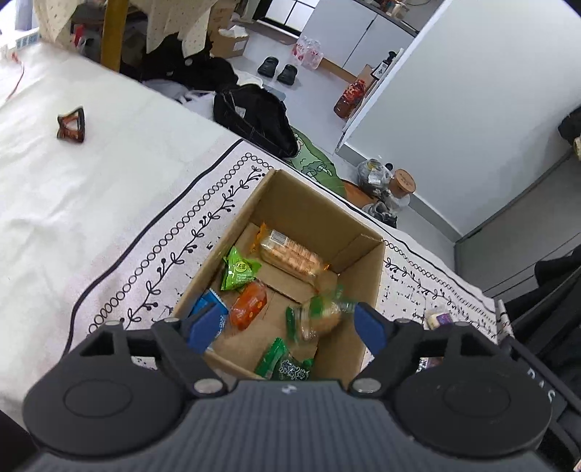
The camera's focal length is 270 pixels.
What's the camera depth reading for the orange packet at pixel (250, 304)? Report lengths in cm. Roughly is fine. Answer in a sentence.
It's roughly 25 cm from the lens.
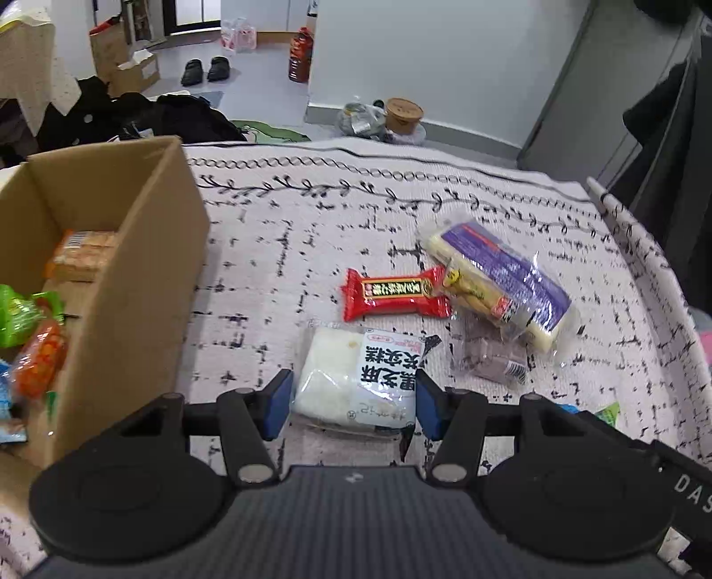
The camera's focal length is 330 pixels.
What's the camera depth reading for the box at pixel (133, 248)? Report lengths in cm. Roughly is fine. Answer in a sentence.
It's roughly 12 cm from the lens.
